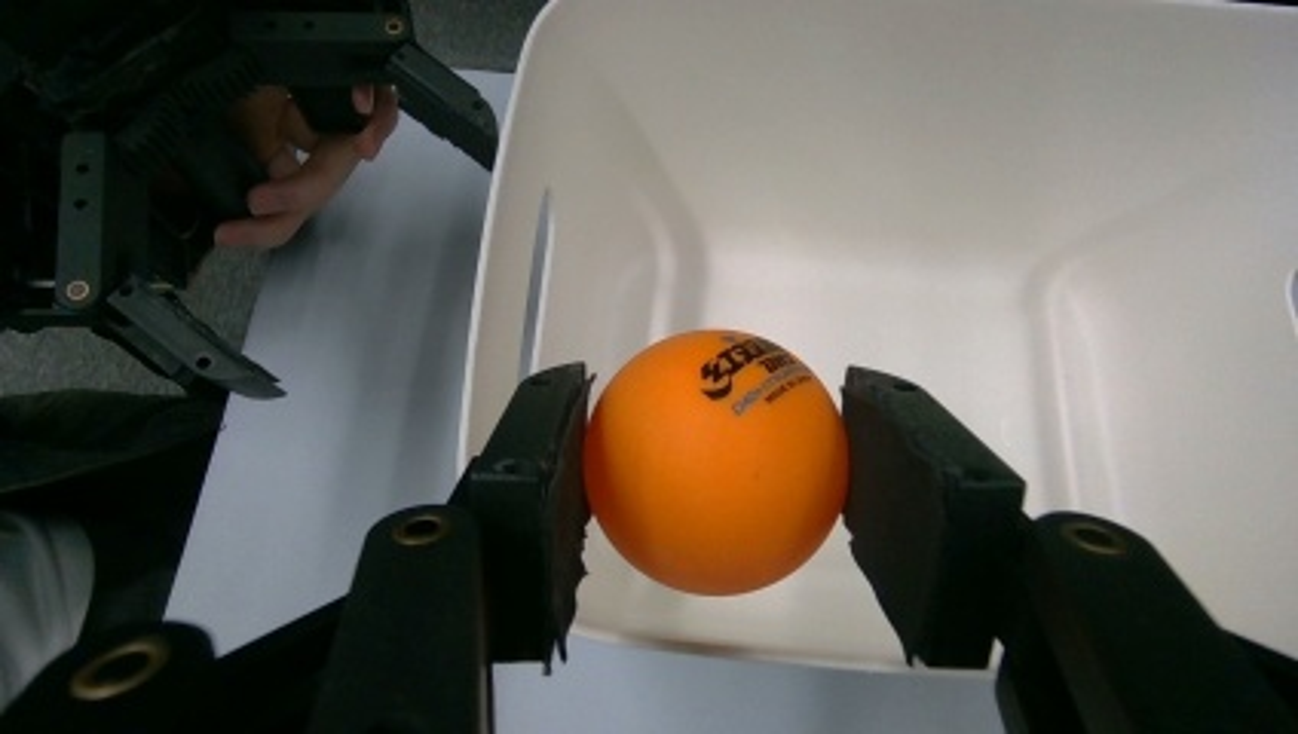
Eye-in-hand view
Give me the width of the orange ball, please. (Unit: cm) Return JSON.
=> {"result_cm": 3.2}
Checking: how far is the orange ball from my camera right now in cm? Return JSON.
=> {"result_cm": 7.3}
